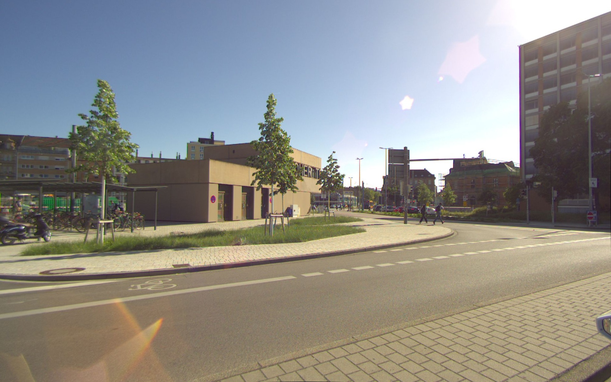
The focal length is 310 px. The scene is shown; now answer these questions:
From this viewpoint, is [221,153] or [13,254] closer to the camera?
[13,254]

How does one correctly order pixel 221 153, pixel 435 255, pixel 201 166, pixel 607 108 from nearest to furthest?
pixel 435 255, pixel 201 166, pixel 221 153, pixel 607 108

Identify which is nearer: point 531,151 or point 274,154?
point 274,154

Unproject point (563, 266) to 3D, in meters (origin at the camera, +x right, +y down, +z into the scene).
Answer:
(5.67, 1.57, 6.96)

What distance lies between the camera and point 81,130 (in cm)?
1137

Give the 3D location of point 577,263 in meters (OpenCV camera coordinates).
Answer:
(6.24, 1.56, 7.24)

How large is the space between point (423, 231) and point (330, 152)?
12.8 meters

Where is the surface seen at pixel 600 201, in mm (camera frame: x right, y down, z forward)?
(48075, 1280, 51393)

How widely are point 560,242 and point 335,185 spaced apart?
1684 centimetres

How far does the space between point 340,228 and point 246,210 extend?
1407 cm

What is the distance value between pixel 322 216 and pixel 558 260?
19.7 metres

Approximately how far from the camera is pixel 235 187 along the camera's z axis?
26233mm

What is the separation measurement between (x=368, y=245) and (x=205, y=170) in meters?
16.4

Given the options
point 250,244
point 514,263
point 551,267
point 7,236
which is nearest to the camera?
point 551,267

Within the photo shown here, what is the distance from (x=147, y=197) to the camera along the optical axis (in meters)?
25.7

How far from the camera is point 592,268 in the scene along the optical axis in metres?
6.75

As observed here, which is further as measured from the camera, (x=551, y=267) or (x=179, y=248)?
(x=179, y=248)

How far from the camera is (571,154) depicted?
136 feet

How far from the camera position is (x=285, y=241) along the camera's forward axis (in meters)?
11.6

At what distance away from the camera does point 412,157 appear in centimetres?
2647

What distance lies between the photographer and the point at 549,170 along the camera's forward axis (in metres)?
40.9

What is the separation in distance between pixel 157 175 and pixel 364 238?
1977 cm

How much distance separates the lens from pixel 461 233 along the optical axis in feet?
50.6
